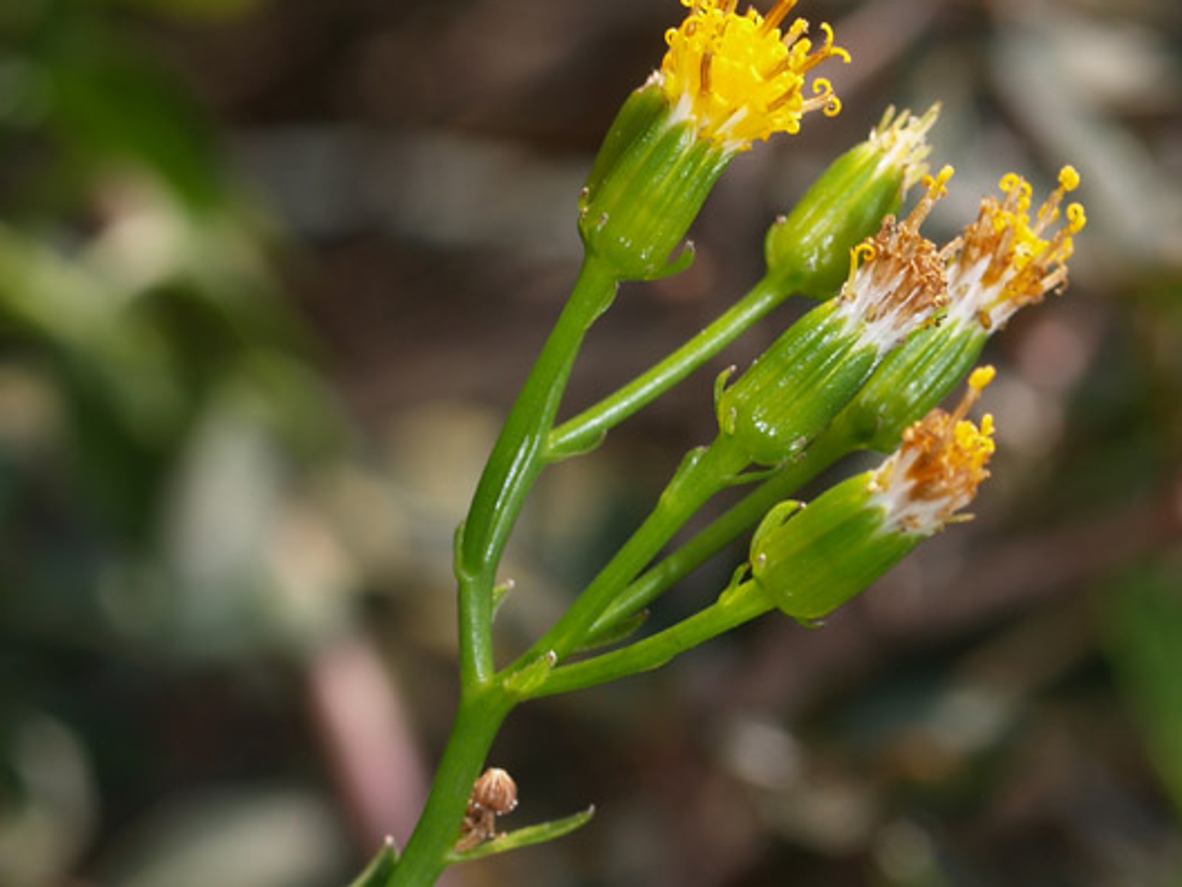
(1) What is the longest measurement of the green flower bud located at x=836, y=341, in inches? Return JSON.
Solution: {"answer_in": 0.5}
